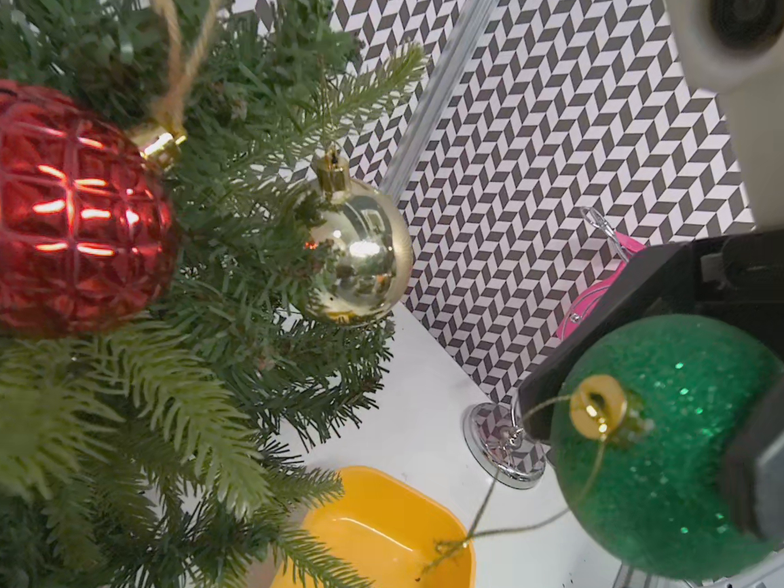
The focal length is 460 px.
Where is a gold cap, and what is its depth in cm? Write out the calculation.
Pixel: (599, 405)
Endpoints: (589, 439), (625, 391)
Span in pixels = √((625 − 589)² + (439 − 391)²) = 60 px
Real span ≈ 1.2 cm
Depth = focal length × real span ÷ span in pixels = 460 × 1.2 ÷ 60 = 9.2 cm
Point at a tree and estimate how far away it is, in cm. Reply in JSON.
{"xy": [211, 398], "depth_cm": 13.7}
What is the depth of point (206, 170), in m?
0.151
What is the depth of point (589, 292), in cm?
72.6
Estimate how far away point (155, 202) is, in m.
0.113
